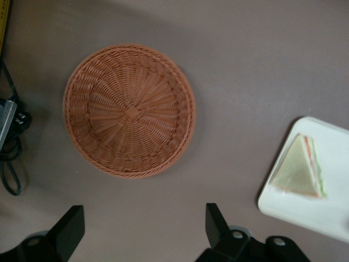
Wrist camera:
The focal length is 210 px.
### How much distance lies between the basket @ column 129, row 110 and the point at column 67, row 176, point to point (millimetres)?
249 millimetres

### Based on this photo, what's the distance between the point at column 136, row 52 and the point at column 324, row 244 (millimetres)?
687 millimetres

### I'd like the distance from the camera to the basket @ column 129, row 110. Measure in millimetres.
511 millimetres

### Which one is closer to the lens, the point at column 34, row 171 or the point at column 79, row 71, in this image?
the point at column 79, row 71

